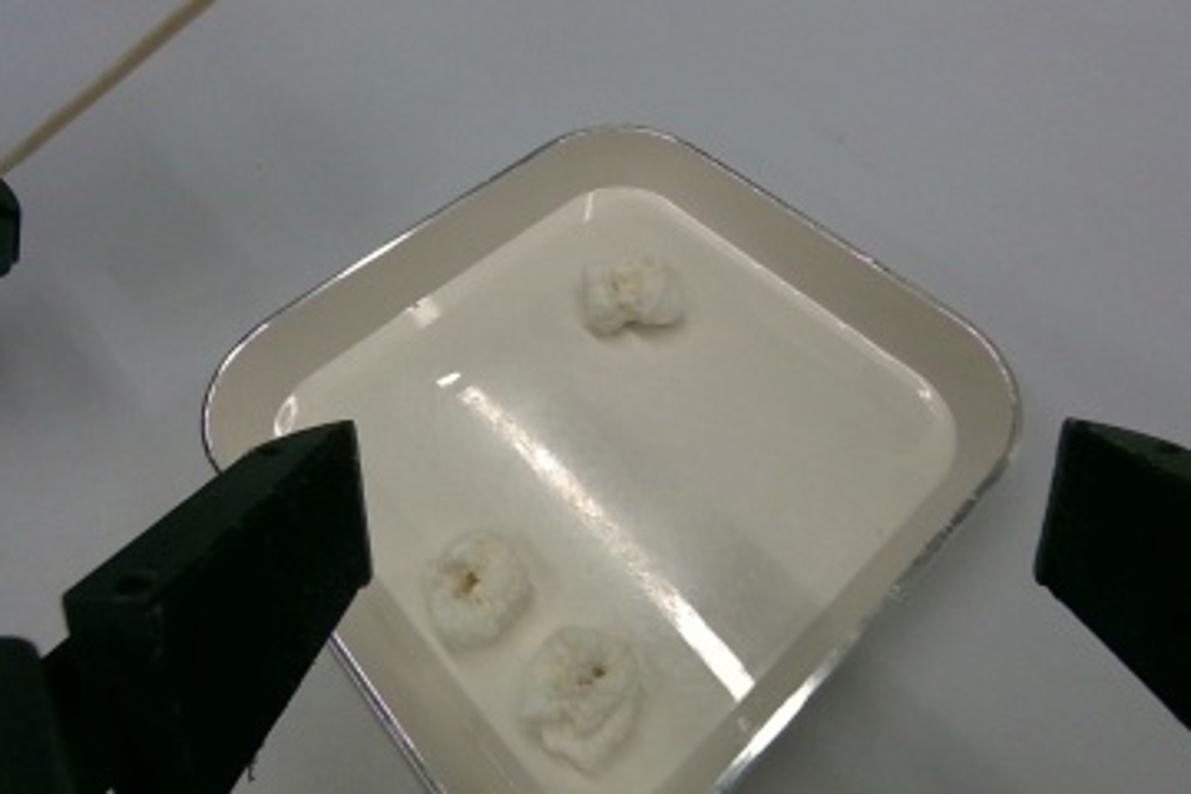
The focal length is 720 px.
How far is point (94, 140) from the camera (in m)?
0.255
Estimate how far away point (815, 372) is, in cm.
18.4
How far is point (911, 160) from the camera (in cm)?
22.9
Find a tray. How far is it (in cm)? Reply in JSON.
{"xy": [719, 464], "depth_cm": 17.1}
